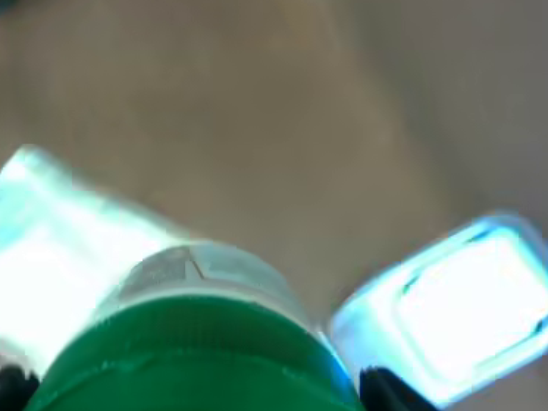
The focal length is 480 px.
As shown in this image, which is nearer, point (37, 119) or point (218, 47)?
point (37, 119)

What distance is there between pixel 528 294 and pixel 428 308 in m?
0.065

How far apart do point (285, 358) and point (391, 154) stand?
45.9cm

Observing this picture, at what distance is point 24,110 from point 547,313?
466 mm

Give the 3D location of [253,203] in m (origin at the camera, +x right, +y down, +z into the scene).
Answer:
(-0.020, -0.002, 0.442)

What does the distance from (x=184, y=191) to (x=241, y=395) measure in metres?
0.378

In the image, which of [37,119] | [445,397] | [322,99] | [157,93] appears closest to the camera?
[445,397]

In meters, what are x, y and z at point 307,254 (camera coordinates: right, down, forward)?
(0.028, 0.044, 0.428)

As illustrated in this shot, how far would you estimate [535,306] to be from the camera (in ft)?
1.123

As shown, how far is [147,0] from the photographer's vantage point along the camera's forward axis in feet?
1.802

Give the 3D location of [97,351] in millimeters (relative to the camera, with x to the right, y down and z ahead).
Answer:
(-26, 22, 67)

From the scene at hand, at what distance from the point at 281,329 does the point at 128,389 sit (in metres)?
0.027

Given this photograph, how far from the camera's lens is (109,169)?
42.7 centimetres

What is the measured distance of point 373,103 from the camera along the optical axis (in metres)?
0.538

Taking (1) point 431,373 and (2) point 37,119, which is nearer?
(1) point 431,373

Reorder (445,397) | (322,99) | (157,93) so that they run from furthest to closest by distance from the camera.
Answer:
1. (322,99)
2. (157,93)
3. (445,397)

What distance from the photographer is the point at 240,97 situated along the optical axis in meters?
0.503

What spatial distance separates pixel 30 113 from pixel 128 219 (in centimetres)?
15.4

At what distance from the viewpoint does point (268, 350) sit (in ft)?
0.225

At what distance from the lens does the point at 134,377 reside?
6.2cm

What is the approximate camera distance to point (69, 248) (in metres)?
0.355

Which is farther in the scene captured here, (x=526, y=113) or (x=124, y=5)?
(x=124, y=5)

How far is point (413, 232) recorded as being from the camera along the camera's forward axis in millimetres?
464
